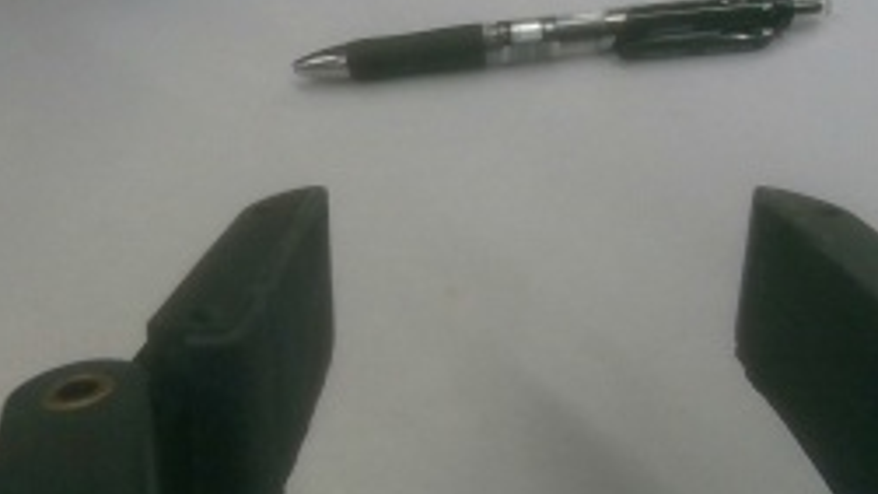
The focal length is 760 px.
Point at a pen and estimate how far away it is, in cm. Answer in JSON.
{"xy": [561, 36], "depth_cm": 21.4}
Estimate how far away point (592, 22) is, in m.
0.214
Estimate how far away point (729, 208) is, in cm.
17.7
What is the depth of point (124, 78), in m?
0.230
